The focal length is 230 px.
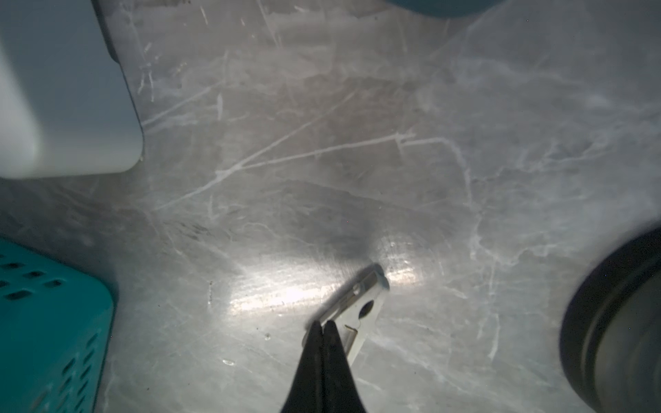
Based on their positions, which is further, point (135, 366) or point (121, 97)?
point (135, 366)

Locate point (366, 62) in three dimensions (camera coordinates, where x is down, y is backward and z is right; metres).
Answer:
(-0.059, -0.106, 0.020)

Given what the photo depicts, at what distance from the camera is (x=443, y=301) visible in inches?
4.99

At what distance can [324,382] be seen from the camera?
0.216 ft

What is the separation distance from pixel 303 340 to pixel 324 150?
0.10 m

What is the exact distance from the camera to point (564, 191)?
0.11 metres

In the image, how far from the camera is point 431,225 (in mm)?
119

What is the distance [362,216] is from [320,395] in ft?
0.24

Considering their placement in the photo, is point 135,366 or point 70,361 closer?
point 70,361

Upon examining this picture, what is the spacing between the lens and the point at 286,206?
121 mm

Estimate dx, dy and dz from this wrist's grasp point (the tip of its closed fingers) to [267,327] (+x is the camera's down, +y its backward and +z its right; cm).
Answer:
(1.8, -4.1, -3.3)

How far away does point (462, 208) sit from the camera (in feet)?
0.38

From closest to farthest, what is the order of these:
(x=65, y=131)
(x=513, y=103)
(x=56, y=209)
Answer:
(x=65, y=131) → (x=513, y=103) → (x=56, y=209)

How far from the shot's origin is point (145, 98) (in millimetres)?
114

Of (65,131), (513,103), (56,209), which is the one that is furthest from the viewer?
(56,209)

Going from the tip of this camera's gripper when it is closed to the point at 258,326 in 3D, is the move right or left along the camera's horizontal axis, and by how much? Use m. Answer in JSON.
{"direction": "left", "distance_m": 0.039}

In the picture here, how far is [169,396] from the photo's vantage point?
5.94 inches

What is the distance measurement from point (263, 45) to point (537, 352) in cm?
20.9

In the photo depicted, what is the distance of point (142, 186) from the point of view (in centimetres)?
12.3

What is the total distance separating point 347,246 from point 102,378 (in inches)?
7.14

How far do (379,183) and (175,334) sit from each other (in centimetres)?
14.7

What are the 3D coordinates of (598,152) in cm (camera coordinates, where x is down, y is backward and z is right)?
(-2.1, -10.8, 12.8)

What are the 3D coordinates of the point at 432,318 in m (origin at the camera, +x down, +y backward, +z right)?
(0.061, -0.129, 0.061)

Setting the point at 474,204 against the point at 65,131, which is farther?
the point at 474,204

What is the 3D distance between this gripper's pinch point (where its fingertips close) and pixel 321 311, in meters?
0.04

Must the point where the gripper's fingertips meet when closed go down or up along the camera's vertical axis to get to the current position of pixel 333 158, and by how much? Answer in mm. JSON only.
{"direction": "up", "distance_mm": 71}

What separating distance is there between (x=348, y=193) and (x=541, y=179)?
93 millimetres
